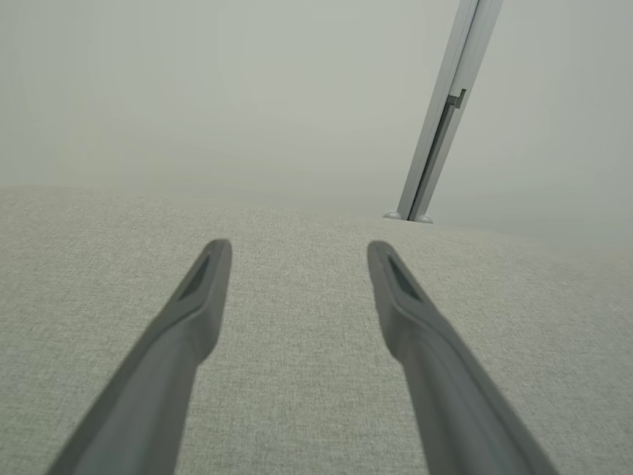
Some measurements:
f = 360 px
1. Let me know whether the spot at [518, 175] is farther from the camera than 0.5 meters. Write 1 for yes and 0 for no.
1
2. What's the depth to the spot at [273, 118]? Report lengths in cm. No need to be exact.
Its depth is about 66 centimeters.
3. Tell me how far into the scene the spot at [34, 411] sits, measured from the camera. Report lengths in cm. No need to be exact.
Estimated at 19 centimeters.
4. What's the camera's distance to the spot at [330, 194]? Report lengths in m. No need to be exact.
Estimated at 0.75 meters.
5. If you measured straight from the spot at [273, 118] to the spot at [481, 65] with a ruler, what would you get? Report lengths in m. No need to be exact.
I get 0.39 meters.
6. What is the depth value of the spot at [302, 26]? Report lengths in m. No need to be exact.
0.59 meters, roughly.
